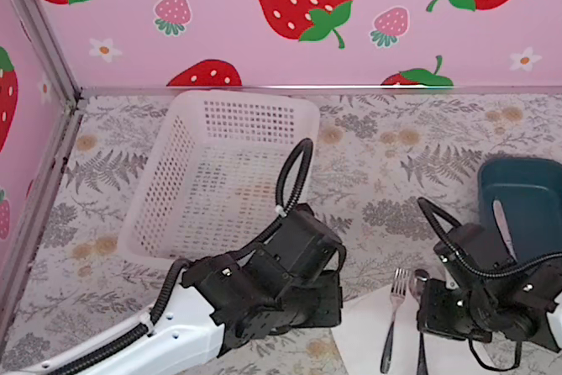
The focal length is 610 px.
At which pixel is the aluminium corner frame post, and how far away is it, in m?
(63, 47), 1.194 m
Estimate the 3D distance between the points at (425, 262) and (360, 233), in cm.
11.8
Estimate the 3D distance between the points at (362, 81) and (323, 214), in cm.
34.6
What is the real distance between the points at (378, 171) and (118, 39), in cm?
56.1
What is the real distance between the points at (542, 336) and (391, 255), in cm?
40.5
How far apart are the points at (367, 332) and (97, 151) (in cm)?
60.7
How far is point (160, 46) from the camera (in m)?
1.195
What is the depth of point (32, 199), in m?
1.134
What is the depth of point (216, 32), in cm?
118.4
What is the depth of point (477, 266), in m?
0.680
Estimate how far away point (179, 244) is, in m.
1.018
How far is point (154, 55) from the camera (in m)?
1.209
